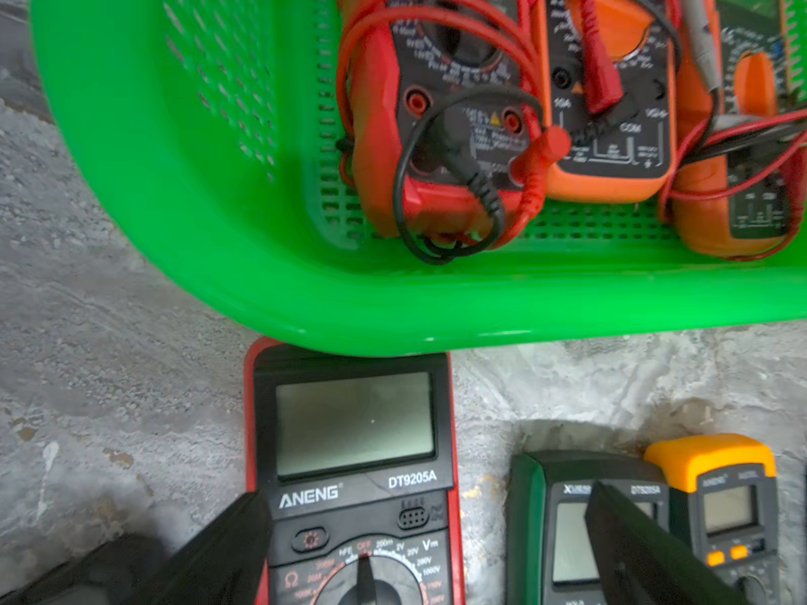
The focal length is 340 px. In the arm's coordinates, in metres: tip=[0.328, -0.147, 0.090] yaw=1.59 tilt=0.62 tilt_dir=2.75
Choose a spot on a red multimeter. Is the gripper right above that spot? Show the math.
Red multimeter: pixel (356, 472)
Where the gripper would land: (398, 453)
Offset right in the picture ≈ -0.016 m
Offset up in the picture ≈ -0.006 m
Picture right, in the arm's axes = (cos(yaw), sin(yaw)) = (cos(1.59), sin(1.59)) = (-0.019, 1.000)
Picture up, in the arm's axes = (-sin(yaw), cos(yaw)) = (-1.000, -0.019)
Move = offset right × picture right + offset up × picture up = -0.016 × (-0.019, 1.000) + (-0.006) × (-1.000, -0.019) = (0.006, -0.016) m
Target = tip + move = (0.328, -0.147) + (0.006, -0.016) = (0.334, -0.163) m
Length of the move = √(0.006² + (-0.016)²) = 0.017 m
Lined up (within 0.02 m)? 0.017 < 0.02, so yes
